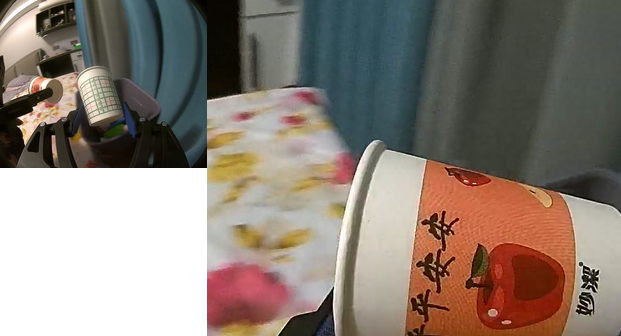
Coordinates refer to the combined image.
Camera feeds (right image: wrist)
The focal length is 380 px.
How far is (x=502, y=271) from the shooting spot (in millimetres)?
88

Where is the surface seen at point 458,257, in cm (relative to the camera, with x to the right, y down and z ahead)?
(1.0, 2.1, 8.8)

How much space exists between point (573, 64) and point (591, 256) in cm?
30.6

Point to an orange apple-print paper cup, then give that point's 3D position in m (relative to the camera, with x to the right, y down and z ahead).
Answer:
[483, 260], at (0.016, 0.022, 0.088)

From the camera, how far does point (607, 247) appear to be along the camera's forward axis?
0.094 metres

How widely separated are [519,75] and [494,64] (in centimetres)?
3.1

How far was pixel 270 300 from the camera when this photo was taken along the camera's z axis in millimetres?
251

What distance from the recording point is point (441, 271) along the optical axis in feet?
0.284

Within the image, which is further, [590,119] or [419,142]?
[419,142]

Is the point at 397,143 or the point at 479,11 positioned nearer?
the point at 479,11

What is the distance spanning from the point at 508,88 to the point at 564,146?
9.6cm

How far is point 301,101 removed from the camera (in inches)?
20.71

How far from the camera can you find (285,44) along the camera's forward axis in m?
1.245

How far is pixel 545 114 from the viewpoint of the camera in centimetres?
39.5

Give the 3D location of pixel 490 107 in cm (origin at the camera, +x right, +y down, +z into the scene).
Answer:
(8.9, -7.3, 44.2)

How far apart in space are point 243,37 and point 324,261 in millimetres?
1151

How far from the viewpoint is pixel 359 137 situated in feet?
2.624

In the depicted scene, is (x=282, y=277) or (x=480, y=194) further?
(x=282, y=277)
